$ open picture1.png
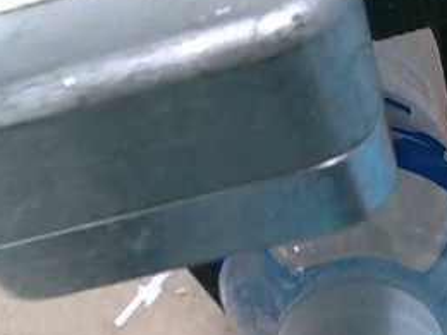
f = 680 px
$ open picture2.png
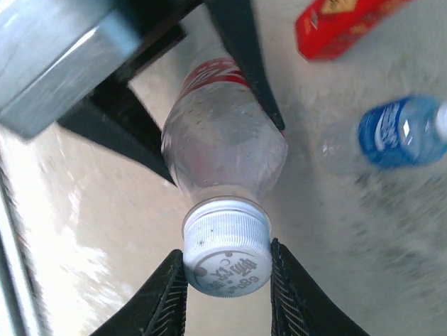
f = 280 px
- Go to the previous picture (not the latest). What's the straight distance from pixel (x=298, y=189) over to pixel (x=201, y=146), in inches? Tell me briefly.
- The straight-line distance between pixel (x=298, y=189) and pixel (x=201, y=146) is 0.4 in.
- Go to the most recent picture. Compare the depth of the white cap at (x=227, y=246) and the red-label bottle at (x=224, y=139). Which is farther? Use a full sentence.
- Of the white cap at (x=227, y=246) and the red-label bottle at (x=224, y=139), the camera is farther from the red-label bottle.
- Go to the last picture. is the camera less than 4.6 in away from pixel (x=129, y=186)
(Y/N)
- N
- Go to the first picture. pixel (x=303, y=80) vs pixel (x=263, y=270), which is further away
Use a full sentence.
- Seen from the camera, of pixel (x=303, y=80) and pixel (x=263, y=270) the further one is pixel (x=263, y=270).
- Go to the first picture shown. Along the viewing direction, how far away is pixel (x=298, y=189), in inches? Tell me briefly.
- The camera depth at pixel (x=298, y=189) is 2.2 in.
